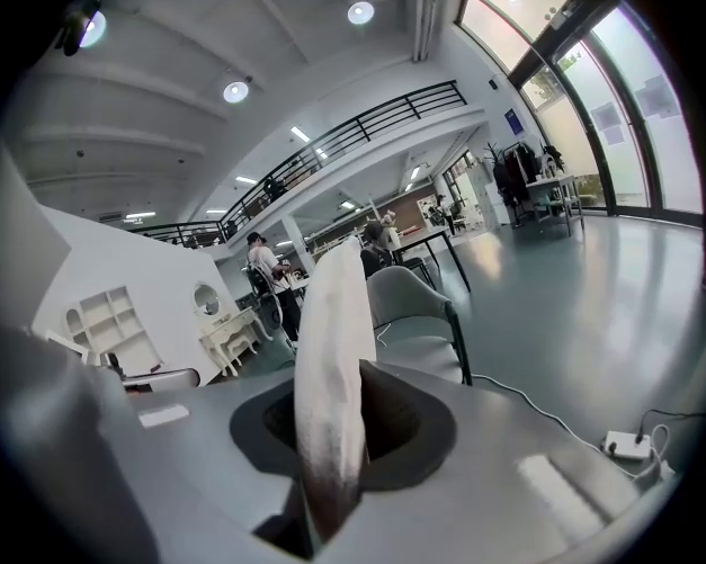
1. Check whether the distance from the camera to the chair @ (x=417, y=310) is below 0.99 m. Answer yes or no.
yes
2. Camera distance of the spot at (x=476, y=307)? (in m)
1.35 m
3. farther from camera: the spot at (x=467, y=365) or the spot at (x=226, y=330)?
the spot at (x=226, y=330)
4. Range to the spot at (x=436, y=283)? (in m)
2.28 m
